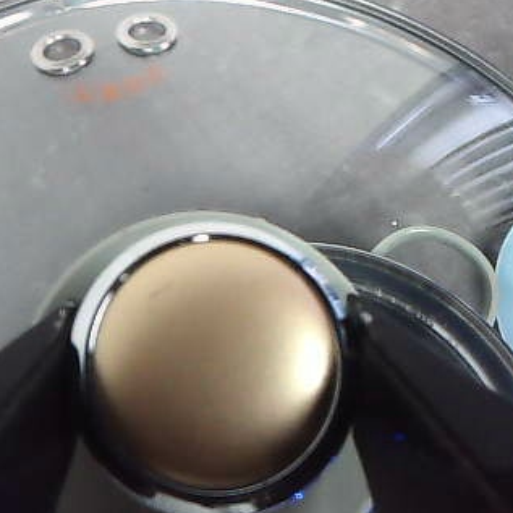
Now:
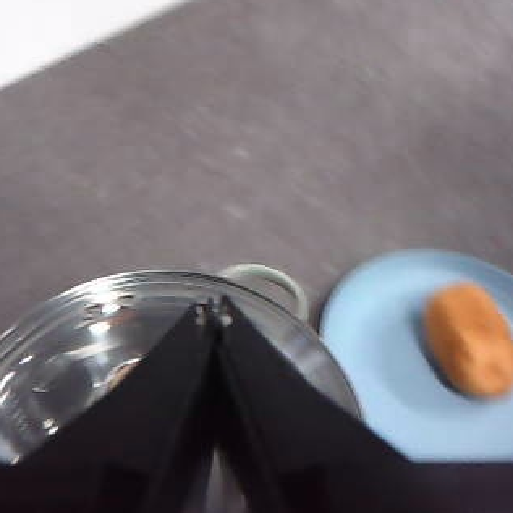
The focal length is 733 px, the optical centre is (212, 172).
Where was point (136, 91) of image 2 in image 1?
out of view
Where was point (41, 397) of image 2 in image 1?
hidden
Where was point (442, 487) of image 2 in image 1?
on the gripper
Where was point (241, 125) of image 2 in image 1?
out of view
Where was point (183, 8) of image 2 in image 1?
out of view
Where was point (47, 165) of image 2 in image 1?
hidden
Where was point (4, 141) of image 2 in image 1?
out of view
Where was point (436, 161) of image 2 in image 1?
out of view
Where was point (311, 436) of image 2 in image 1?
on the gripper
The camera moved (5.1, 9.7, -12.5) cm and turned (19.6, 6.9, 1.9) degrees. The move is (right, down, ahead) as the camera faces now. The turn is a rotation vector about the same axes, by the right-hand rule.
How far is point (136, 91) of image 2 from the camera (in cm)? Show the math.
In image 1: out of view, so can't triangulate
Depth ≈ 86.5 cm
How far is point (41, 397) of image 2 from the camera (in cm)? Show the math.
In image 1: hidden, so can't triangulate
Depth ≈ 47.0 cm
